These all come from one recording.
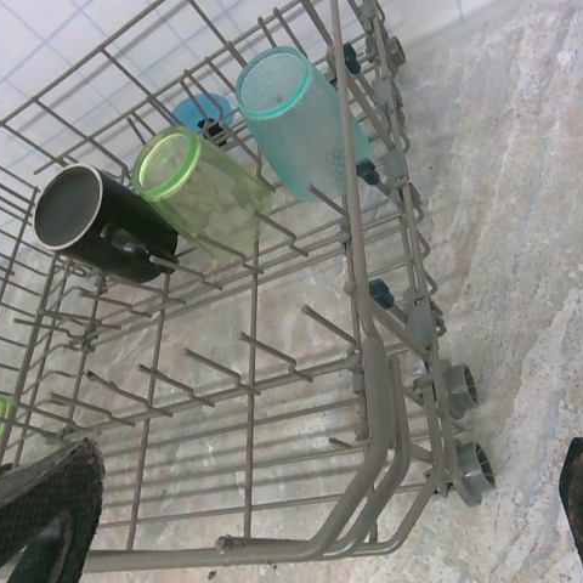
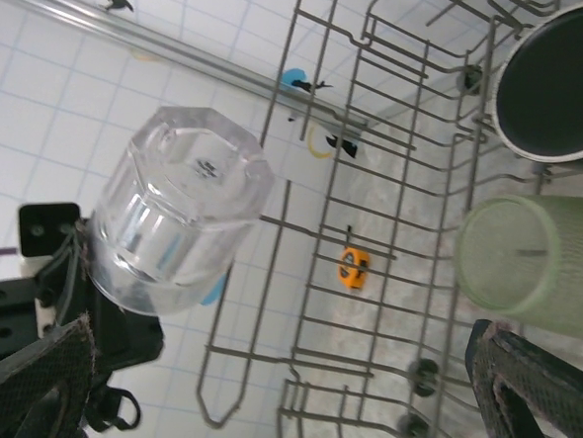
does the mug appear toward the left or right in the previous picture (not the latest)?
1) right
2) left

2) left

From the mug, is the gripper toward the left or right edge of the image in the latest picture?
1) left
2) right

1) left

